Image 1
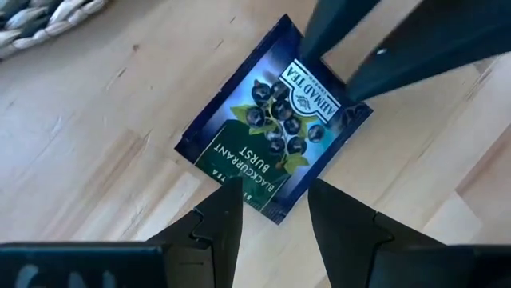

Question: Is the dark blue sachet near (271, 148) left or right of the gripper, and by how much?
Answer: Left 0.003 meters

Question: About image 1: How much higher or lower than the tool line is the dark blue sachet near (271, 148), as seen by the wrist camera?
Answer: Up 0.012 meters

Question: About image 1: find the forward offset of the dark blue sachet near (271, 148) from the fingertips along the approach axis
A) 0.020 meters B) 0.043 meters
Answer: A

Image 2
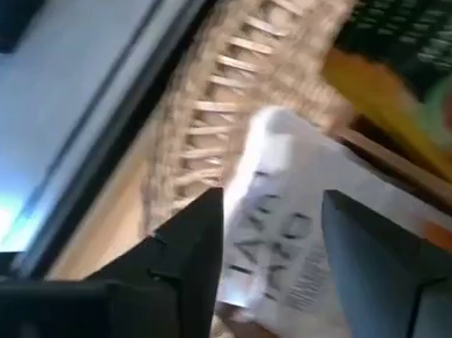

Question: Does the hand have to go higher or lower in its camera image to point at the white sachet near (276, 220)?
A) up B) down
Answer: B

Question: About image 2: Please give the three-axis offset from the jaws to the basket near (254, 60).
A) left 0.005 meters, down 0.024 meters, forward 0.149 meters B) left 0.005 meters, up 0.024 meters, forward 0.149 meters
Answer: B

